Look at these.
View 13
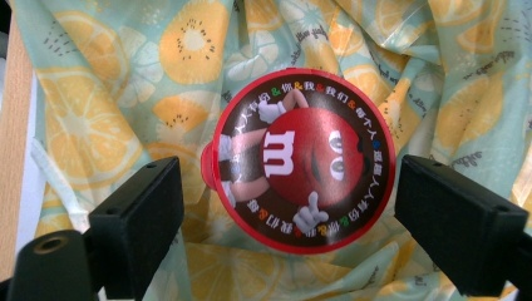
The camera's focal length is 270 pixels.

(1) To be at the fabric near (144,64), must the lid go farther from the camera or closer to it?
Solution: farther
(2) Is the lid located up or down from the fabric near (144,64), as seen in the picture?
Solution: down
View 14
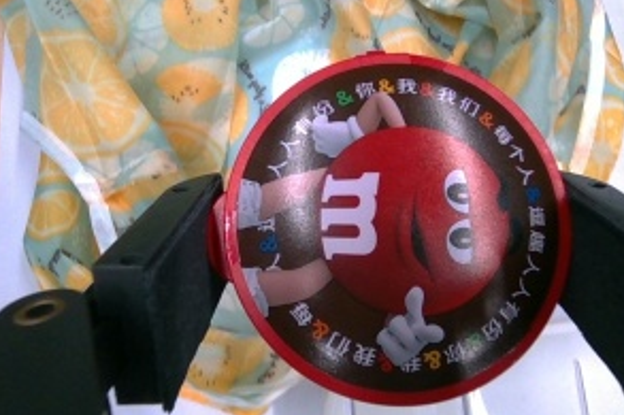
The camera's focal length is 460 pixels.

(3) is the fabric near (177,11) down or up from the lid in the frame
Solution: up
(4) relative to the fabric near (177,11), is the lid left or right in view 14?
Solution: right
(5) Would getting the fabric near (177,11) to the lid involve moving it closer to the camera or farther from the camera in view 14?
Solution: closer
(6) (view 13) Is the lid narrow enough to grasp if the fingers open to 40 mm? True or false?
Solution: False.
